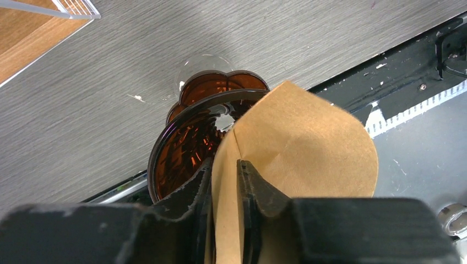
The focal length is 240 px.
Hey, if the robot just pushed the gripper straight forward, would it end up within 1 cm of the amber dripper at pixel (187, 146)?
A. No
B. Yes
A
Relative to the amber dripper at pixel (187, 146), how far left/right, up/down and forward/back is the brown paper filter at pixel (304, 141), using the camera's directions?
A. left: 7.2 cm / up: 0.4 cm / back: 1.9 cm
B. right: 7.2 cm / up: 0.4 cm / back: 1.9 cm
B
